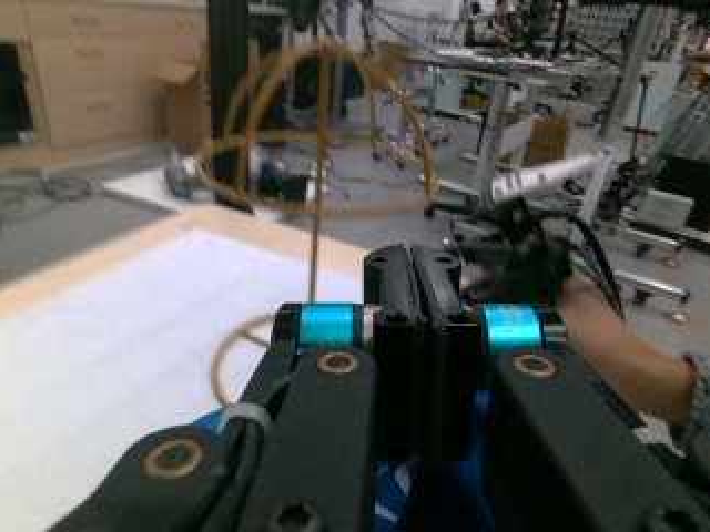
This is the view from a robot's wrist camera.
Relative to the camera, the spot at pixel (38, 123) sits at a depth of 242 cm.
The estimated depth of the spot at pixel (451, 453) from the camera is 9 cm.
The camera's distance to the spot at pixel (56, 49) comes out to 238 cm.
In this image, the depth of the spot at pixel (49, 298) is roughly 46 cm.
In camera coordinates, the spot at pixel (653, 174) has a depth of 250 cm.
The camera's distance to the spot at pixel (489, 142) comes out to 225 cm.
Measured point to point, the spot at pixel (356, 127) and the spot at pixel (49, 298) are 335 cm apart.
